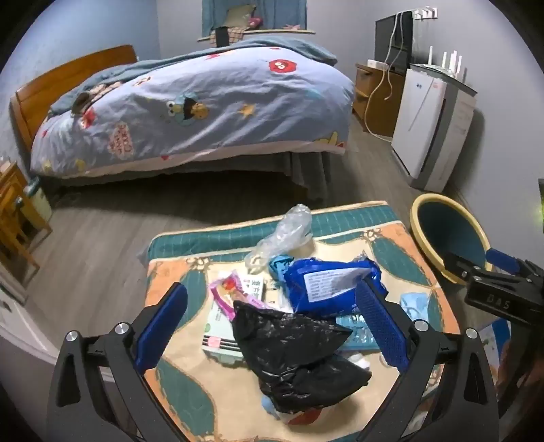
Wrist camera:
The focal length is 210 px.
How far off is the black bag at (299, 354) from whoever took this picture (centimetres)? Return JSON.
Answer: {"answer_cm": 16.0}
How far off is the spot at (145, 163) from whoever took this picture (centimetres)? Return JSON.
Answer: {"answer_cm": 64.5}
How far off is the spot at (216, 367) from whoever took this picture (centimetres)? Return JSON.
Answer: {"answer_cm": 22.8}
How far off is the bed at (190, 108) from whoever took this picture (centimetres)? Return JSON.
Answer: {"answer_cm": 53.0}
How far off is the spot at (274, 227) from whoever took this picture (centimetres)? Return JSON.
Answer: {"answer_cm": 38.5}
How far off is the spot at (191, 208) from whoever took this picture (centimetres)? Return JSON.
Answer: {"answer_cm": 77.5}
